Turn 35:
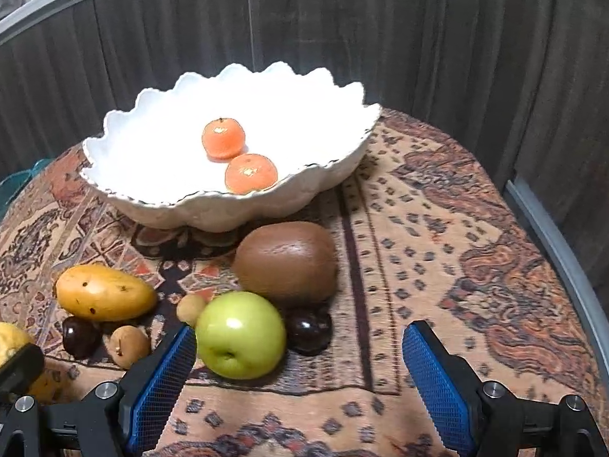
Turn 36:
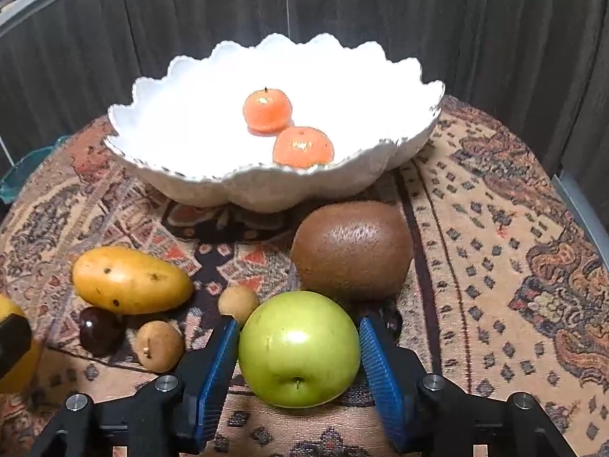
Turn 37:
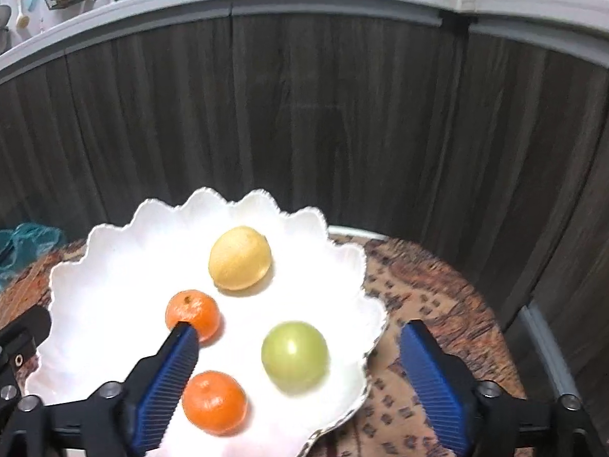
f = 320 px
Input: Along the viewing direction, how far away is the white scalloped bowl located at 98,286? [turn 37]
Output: 10.2 inches
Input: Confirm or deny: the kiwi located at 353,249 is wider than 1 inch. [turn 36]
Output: yes
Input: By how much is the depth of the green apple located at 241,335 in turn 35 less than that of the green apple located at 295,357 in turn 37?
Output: 2.0 inches
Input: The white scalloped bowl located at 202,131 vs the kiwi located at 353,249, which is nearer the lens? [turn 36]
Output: the kiwi
